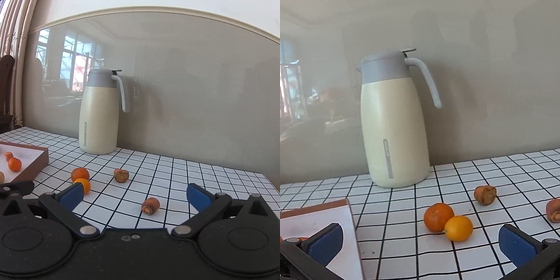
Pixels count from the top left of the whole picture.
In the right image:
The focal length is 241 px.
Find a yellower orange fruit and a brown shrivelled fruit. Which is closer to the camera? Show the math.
Yellower orange fruit: at (458, 228), depth ≈ 29.0 cm
Brown shrivelled fruit: at (485, 194), depth ≈ 36.7 cm
Comparison: 29.0 < 36.7
Closer to the camera: yellower orange fruit
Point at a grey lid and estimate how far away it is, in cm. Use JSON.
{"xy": [385, 69], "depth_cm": 42.1}
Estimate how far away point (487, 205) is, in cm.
37.8
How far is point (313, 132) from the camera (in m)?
0.586
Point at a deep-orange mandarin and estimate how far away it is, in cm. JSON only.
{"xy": [438, 216], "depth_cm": 31.3}
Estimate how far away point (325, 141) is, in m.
0.594
